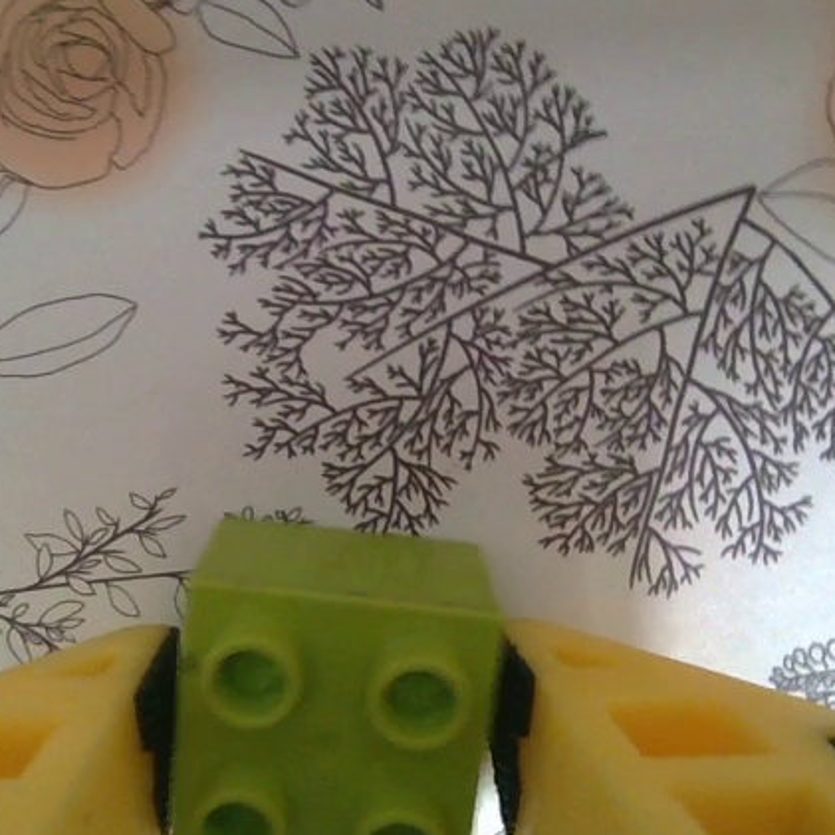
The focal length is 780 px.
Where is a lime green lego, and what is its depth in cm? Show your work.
Position in the image: (340, 669)
Edges: (179, 675), (491, 705)
Size in the image = √((491 − 179)² + (705 − 675)²) = 313 px
Physical size ≈ 3.1 cm
Depth = focal length × physical size ÷ size in the image = 780 × 3.1 ÷ 313 = 7.7 cm
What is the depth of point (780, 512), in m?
0.090
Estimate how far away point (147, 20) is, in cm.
8.7
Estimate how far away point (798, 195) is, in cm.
8.5
